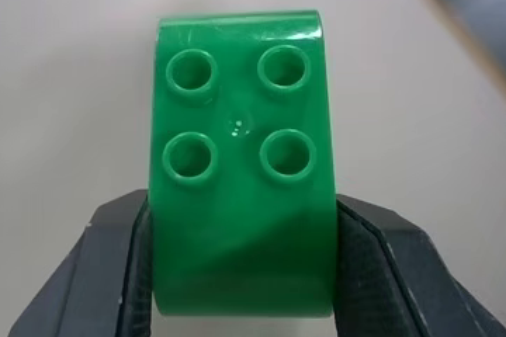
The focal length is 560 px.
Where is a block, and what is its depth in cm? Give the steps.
Pixel: (242, 163)
Edges: (243, 14), (243, 315)
Size in the image = 315 - 14 = 301 px
True size ≈ 5.1 cm
Depth = focal length · true size / size in the image = 560 · 5.1 / 301 = 9.5 cm
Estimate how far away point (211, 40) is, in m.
0.09
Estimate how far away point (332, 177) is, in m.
0.09
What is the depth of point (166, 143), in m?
0.09
